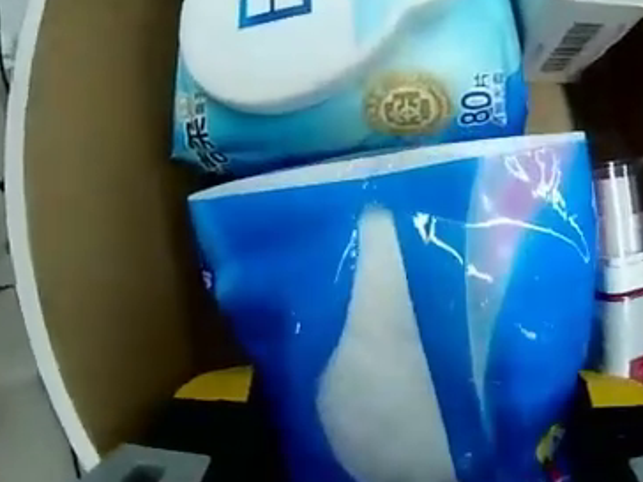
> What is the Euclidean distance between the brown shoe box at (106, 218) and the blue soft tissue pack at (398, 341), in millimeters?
Roughly 76 mm in a straight line.
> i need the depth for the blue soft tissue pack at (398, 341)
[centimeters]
7.6 cm from the camera.
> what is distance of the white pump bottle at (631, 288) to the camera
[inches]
3.1 in.
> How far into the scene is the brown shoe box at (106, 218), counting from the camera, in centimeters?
The depth is 8.4 cm.
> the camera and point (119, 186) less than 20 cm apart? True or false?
True.
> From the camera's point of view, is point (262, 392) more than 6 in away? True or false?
False.
